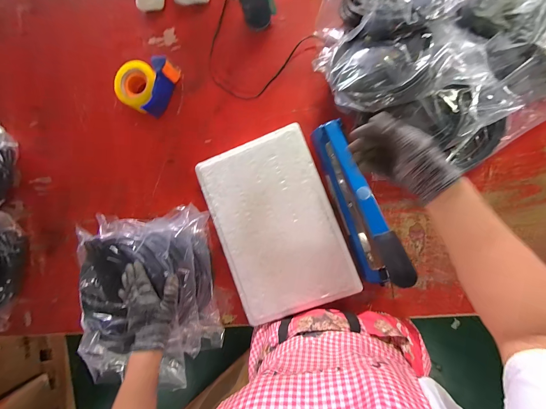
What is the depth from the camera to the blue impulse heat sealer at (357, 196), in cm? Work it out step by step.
Opposite edges: (320, 125), (402, 288)
Physical size across the line of sight ~ 38.8 cm
Apparent size = sqrt((402 - 320)**2 + (288 - 125)**2) = 182 px
Focal length ~ 250 px
Distance from the camera = focal length * physical size / apparent size = 250 * 38.8 / 182 = 53.3 cm
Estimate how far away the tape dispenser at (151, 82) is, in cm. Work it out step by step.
Opposite edges: (163, 56), (138, 111)
Physical size across the line of sight ~ 17.1 cm
Apparent size = sqrt((163 - 138)**2 + (111 - 56)**2) = 60 px
Distance from the camera = focal length * physical size / apparent size = 250 * 17.1 / 60 = 71.2 cm
